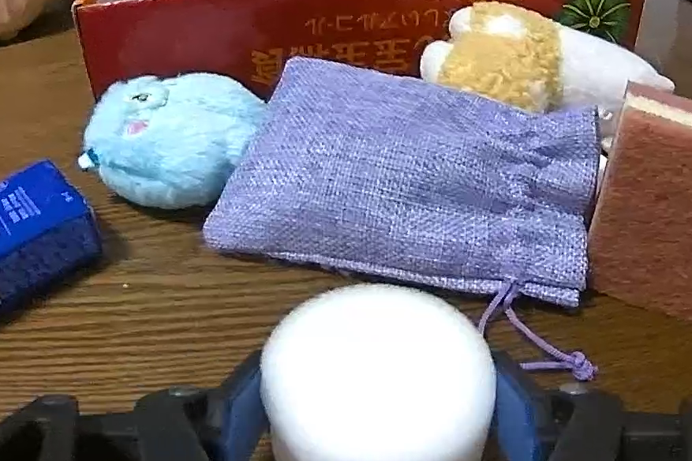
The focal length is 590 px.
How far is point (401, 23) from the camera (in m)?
0.303
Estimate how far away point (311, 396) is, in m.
0.125
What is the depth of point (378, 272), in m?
0.203
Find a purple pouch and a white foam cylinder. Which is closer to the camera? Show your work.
Purple pouch: pixel (409, 183), depth ≈ 19.9 cm
White foam cylinder: pixel (378, 396), depth ≈ 12.4 cm
Comparison: 12.4 < 19.9
Closer: white foam cylinder
